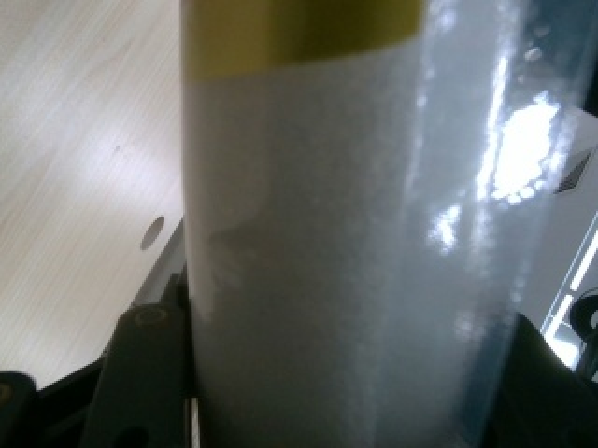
[request] Tell me which of the spot at (15, 30) and the spot at (374, 170) is more distant from the lens.
[reply] It's the spot at (15, 30).
[request] I want to know how far the bag seen at (333, 280) is from the spot at (585, 196). Round it.
[reply] About 283 cm, straight-line.
[request] 2.3 cm — is the bag seen at (333, 280) closer than that to the camera? (Y/N)
[reply] N
[request] i need the depth for the spot at (585, 196)
Round it.
[reply] About 240 cm from the camera.
[request] Is the spot at (120, 294) or the spot at (32, 215) the nearer one?
[reply] The spot at (32, 215), by the look of it.
